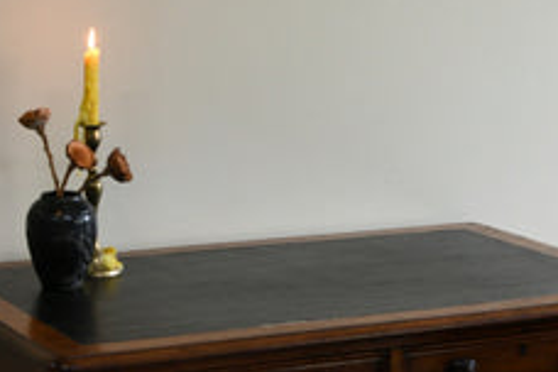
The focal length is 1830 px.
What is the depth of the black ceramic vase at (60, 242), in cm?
288.9
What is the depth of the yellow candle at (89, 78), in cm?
300.0
